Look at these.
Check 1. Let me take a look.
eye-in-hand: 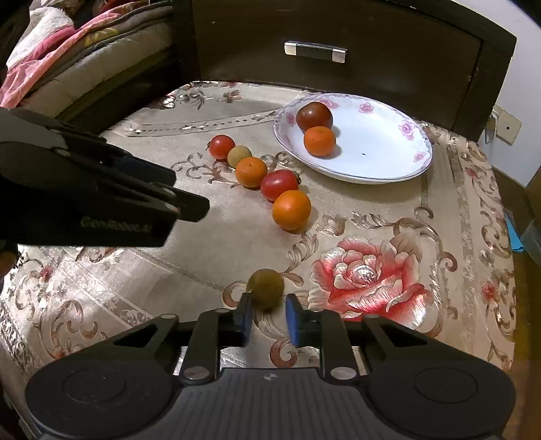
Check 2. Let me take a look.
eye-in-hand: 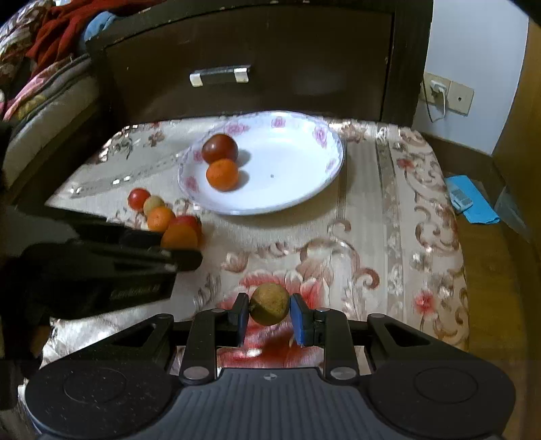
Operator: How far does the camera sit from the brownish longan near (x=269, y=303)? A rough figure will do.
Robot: 13 cm
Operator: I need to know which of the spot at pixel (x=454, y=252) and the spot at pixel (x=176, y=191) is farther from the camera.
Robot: The spot at pixel (x=176, y=191)
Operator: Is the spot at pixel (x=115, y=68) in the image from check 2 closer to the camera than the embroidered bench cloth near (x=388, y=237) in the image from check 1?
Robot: No
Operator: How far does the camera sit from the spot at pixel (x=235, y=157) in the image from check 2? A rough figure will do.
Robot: 27 cm
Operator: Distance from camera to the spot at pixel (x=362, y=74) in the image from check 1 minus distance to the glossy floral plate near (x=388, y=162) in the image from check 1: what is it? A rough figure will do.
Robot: 4 cm
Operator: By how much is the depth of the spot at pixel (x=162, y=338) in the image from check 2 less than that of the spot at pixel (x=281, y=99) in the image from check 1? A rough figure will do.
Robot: 27 cm
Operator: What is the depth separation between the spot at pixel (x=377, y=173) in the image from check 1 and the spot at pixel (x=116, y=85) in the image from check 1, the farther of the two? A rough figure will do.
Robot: 7 cm
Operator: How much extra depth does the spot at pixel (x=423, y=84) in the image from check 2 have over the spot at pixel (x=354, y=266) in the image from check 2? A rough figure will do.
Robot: 30 cm
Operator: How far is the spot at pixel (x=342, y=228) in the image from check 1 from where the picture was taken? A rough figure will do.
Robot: 21 cm
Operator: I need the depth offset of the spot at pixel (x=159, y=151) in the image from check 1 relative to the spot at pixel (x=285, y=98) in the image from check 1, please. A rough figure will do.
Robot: -5 cm
